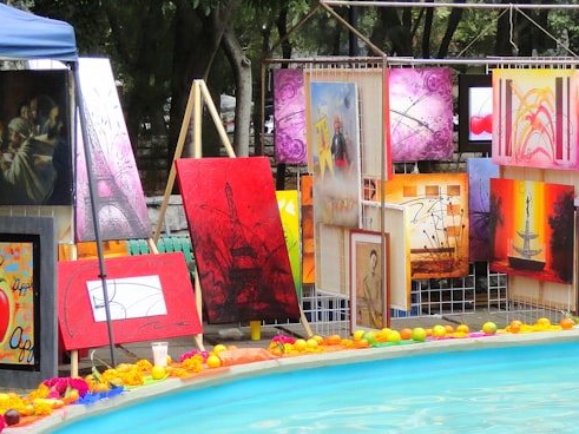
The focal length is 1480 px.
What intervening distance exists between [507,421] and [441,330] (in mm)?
1351

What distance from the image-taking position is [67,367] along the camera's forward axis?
33.3 feet

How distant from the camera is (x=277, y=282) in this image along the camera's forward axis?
36.5 feet

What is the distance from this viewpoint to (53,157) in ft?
31.9

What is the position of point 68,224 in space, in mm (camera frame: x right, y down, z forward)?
(-1469, 52, 9910)

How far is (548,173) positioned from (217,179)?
2823 mm

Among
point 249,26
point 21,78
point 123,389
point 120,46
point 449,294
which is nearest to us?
point 123,389

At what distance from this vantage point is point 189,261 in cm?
1273

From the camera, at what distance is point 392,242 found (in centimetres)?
1102

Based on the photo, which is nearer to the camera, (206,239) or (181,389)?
(181,389)

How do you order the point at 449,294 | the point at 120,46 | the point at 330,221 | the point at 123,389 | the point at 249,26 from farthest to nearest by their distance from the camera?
the point at 249,26
the point at 120,46
the point at 449,294
the point at 330,221
the point at 123,389

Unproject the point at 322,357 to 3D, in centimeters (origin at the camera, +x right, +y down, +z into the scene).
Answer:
(21, 91, 953)

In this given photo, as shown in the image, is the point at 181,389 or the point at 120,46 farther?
the point at 120,46

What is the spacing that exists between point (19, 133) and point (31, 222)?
0.66 meters

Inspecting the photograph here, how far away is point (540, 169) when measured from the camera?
12034mm

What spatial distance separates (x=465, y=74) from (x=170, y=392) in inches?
222

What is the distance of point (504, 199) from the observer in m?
12.2

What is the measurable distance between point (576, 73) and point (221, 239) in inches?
117

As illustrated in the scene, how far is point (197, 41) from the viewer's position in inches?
783

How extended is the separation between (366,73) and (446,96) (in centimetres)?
202

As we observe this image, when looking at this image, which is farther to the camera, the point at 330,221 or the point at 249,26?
the point at 249,26

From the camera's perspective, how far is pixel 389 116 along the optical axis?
12.2 m

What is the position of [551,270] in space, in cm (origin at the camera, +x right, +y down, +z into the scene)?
(208, 43, 1170)
